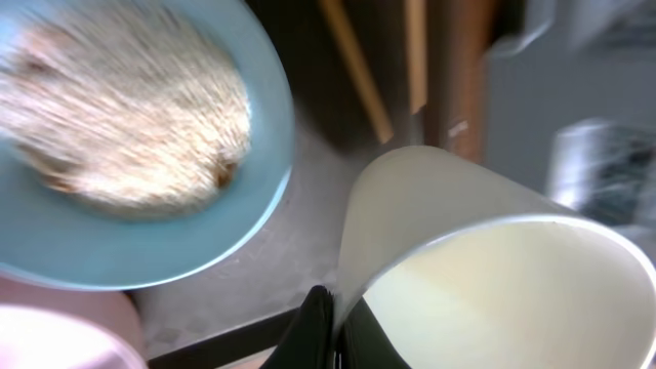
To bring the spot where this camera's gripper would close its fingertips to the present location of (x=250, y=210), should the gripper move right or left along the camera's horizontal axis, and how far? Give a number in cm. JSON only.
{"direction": "left", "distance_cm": 3.3}

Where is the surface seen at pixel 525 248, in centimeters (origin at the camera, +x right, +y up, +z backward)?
(6.9, -2.3, -11.8)

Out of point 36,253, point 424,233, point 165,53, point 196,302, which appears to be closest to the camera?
point 424,233

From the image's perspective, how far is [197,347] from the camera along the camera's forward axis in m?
0.206

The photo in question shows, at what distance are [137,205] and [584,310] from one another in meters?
0.172

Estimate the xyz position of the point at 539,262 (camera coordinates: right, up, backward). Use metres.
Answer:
(0.071, -0.026, -0.113)

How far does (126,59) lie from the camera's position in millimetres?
133

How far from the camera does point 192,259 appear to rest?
13.2 cm

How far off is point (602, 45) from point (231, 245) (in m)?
0.176

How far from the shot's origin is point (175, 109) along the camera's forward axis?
0.142 meters

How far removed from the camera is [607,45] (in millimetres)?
138

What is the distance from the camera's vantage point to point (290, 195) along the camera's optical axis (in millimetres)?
188

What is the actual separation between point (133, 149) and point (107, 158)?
1.1cm

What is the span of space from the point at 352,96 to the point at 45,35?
129 millimetres

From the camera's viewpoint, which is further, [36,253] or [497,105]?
[497,105]

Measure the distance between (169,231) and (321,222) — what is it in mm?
86

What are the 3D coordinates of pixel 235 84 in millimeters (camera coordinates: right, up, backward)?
(-43, 45, -148)

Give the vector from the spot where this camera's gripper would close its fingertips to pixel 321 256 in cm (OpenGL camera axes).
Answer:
(-0.5, -1.2, -11.6)

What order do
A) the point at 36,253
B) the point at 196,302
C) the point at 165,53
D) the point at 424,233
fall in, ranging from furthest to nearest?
1. the point at 196,302
2. the point at 165,53
3. the point at 36,253
4. the point at 424,233

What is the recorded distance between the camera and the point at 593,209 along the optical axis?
0.559 feet

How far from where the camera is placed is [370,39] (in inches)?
6.62

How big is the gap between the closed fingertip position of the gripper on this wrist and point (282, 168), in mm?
57

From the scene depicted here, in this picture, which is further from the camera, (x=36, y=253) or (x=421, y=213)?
(x=36, y=253)

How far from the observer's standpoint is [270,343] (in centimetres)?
22.3

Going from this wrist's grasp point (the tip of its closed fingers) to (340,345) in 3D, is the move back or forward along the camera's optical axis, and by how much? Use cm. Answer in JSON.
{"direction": "back", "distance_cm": 3.1}

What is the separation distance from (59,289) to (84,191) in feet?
0.132

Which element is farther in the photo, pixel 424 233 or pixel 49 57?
pixel 49 57
